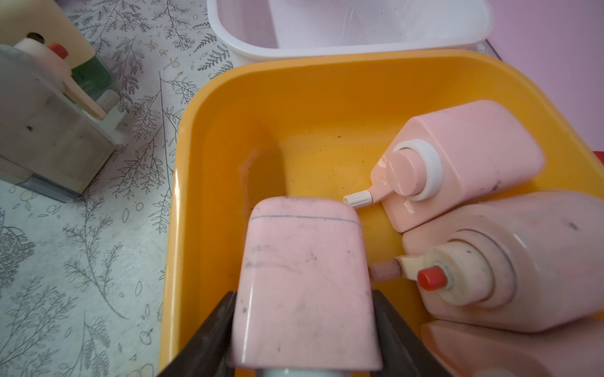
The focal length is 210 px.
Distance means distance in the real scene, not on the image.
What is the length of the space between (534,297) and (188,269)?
0.15 m

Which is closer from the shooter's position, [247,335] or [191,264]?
[247,335]

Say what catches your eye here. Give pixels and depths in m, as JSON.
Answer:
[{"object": "yellow bin", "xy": [228, 97], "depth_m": 0.142}, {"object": "pink sharpener", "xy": [306, 284], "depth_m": 0.085}]

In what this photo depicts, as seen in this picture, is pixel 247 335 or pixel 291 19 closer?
pixel 247 335

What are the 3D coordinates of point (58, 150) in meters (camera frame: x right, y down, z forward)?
(-0.169, -0.022, 0.148)

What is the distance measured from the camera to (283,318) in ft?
0.27

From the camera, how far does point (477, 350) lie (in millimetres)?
102

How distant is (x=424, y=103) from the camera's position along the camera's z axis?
0.19m

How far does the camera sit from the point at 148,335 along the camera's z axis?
14.2 cm

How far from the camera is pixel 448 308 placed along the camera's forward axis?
124 millimetres

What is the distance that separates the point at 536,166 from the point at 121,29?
40.7cm

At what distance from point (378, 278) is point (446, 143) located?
3.42 inches

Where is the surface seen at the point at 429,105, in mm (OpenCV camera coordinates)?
(122, -69, 196)

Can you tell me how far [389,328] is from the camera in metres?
0.07

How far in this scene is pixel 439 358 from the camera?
0.395 feet

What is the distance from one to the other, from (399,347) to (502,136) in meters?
0.12

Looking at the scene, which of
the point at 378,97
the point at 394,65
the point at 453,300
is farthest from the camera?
the point at 378,97

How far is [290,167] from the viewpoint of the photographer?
0.639 ft
